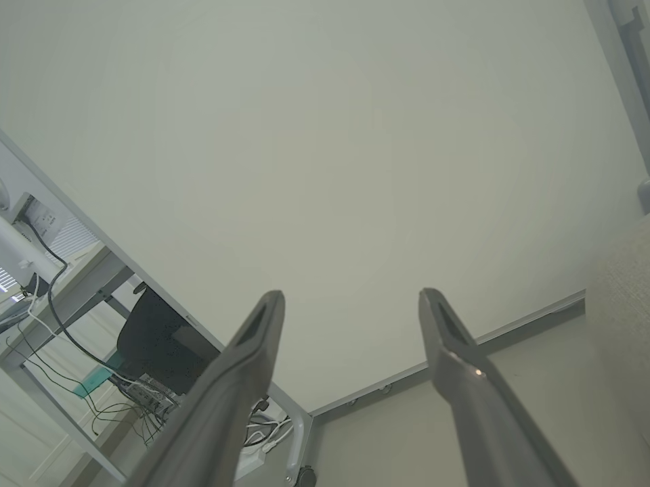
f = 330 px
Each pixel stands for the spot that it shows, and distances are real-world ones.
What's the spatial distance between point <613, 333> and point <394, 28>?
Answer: 52.5 centimeters.
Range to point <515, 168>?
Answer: 59.1 centimeters.
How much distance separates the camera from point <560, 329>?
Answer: 71.4 centimeters.
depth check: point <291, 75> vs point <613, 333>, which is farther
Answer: Point <291, 75>.
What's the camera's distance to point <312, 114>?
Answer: 61.3 centimeters.
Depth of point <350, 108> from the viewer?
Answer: 59.9 centimeters.
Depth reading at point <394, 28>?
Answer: 54.1 centimeters.
